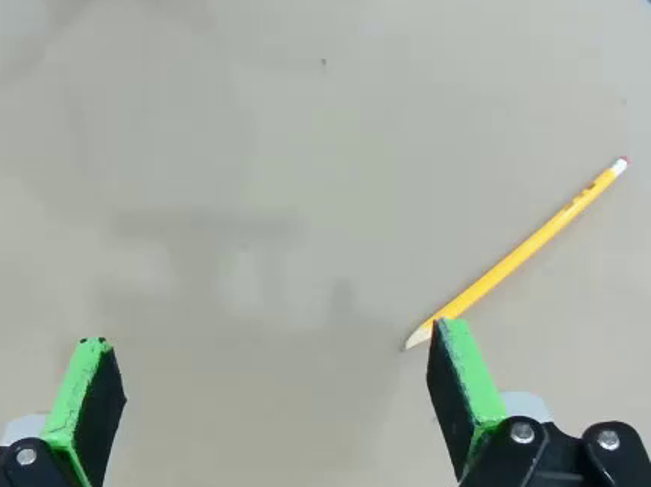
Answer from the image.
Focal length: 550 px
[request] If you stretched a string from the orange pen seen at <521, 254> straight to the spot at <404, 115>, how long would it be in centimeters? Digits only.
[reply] 9.5
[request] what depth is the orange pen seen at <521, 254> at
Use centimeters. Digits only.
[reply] 27.7
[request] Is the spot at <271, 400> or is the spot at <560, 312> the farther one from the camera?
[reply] spot at <560, 312>
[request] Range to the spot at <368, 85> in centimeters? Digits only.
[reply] 26.2
